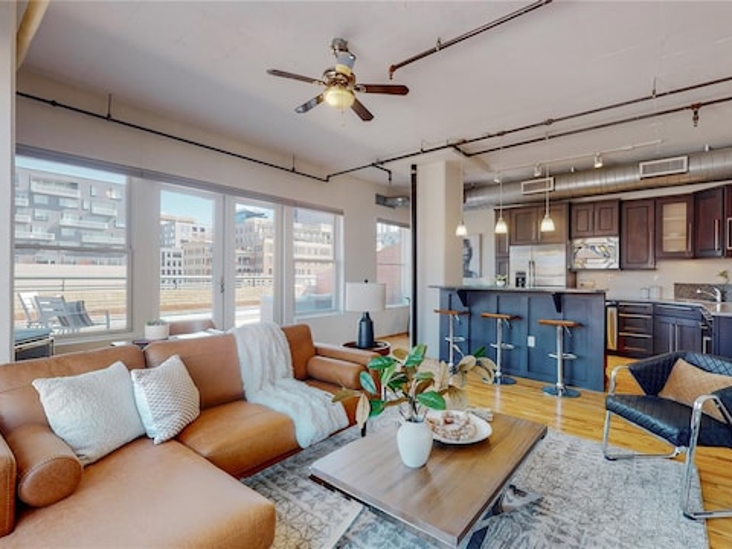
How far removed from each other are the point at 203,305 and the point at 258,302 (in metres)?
0.76

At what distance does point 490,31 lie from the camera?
95.1 inches

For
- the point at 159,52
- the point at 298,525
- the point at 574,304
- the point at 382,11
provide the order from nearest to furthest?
the point at 298,525
the point at 382,11
the point at 159,52
the point at 574,304

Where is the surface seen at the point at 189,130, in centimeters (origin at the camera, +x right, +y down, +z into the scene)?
(-200, -167, 443)

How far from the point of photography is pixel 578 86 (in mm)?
3070

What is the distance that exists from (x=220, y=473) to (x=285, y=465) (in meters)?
0.94

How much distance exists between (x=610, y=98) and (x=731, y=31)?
100 cm

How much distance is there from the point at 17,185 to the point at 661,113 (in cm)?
598

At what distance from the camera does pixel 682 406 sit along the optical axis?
2.15 m

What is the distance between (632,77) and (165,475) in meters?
4.14

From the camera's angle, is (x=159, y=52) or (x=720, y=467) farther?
(x=159, y=52)

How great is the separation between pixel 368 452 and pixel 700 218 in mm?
5792

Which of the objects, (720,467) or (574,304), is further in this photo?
(574,304)

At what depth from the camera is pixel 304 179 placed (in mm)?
5649

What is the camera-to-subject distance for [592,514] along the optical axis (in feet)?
5.98

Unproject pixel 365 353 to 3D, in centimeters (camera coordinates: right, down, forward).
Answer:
(1, 64, 299)

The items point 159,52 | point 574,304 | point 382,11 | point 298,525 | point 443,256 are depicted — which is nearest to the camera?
point 298,525

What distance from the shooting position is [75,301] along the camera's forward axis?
3771mm

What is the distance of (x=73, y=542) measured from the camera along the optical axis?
1.23 metres

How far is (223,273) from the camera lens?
489 centimetres

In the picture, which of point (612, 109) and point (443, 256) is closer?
point (612, 109)

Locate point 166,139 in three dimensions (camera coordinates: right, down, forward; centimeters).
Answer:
(-216, -149, 426)

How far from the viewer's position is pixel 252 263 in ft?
17.0
